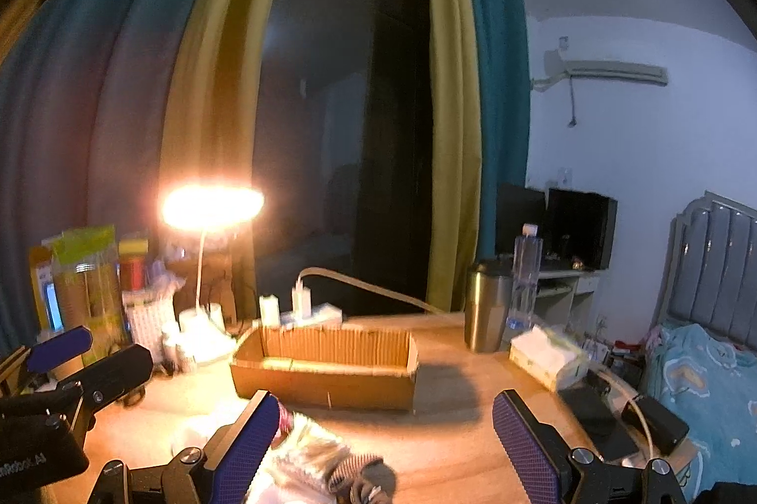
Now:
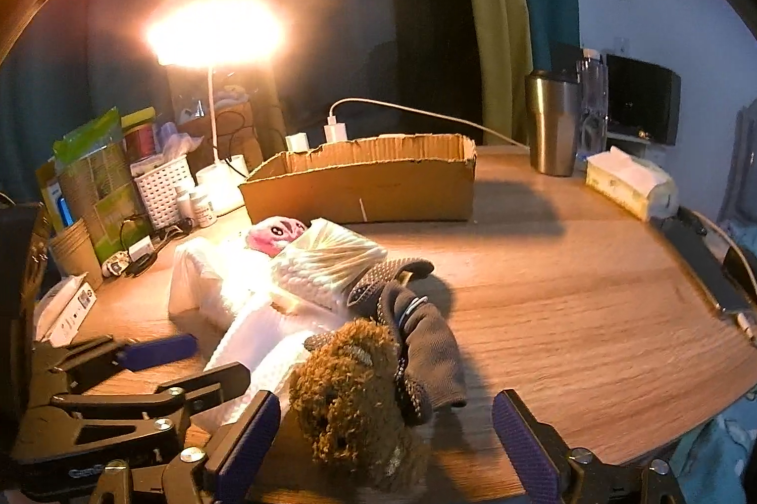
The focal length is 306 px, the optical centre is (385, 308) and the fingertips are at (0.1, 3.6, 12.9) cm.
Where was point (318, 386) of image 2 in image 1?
out of view
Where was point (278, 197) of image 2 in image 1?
[262, 379]
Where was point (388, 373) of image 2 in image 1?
out of view
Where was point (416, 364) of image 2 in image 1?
out of view
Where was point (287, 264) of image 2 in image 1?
[284, 457]
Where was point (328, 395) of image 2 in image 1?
out of view
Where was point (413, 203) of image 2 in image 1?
[368, 400]
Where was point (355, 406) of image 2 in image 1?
out of view
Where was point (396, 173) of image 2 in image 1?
[357, 380]
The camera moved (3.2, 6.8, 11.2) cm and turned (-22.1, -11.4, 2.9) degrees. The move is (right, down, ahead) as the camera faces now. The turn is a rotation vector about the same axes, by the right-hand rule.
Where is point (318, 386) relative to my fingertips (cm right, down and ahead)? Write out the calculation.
In image 1: out of view, so can't triangulate
Depth ≈ 11.9 cm
Right of the camera ≈ -2.7 cm
Down from the camera ≈ 3.2 cm
Offset = (right, down, depth) − fingertips = (-2.7, 3.2, 11.9) − (0.1, 3.6, 12.9) = (-2.8, -0.4, -1.0) cm
Between the fingers? maybe
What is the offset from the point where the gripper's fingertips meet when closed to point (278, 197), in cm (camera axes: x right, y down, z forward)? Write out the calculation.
In image 1: (262, 379)
Lens distortion: too large to triangulate
Depth ≈ 30.2 cm
Right of the camera ≈ -11.6 cm
Down from the camera ≈ -12.0 cm
Offset = (right, down, depth) − fingertips = (-11.6, -12.0, 30.2) − (0.1, 3.6, 12.9) = (-11.7, -15.6, 17.3) cm
Between the fingers? no
